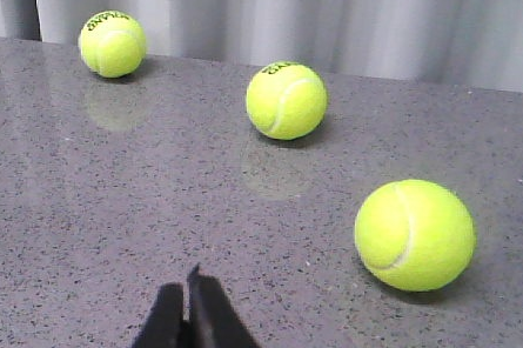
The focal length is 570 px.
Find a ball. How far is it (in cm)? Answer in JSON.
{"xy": [414, 234], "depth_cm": 32.2}
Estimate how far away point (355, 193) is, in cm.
43.6
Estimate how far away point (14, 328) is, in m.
0.325
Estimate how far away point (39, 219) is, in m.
0.407
